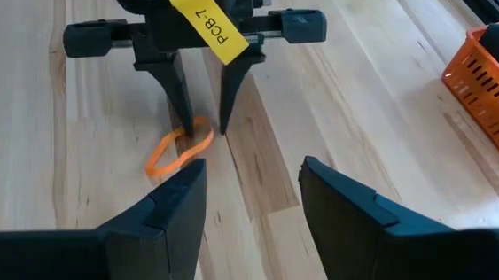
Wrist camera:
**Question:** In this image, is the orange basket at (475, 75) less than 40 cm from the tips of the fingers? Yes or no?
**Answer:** yes

